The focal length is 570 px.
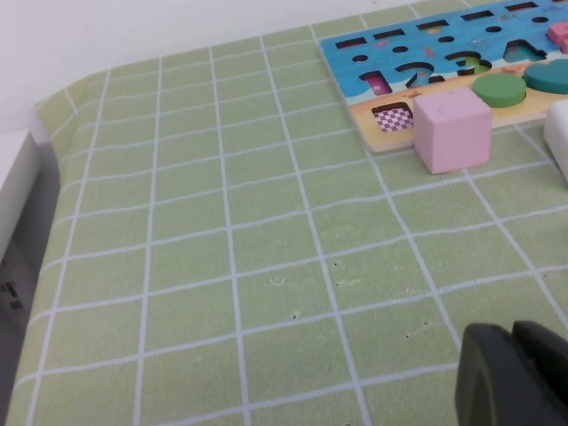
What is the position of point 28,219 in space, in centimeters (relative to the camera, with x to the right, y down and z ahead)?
(-27.6, 0.7, 62.5)

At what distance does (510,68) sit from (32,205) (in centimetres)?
48.7

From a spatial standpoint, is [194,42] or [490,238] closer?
[490,238]

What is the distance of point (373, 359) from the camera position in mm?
254

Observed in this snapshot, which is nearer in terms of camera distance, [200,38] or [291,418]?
[291,418]

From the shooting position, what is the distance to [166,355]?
27.5cm

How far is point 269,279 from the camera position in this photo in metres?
0.30

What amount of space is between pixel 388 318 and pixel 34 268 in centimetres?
49.8

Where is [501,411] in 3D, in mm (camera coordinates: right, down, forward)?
(31, 28, 81)

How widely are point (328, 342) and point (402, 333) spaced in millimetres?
34

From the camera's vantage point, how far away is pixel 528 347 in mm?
101

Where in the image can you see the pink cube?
(451, 129)

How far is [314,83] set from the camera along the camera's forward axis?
0.47m

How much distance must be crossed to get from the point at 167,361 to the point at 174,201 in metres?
0.13

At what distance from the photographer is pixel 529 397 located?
0.276 feet

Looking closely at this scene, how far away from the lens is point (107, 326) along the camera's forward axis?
29.6 centimetres

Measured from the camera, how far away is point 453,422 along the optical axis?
226 millimetres

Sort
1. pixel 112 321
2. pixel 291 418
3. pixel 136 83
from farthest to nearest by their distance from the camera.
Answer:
pixel 136 83
pixel 112 321
pixel 291 418
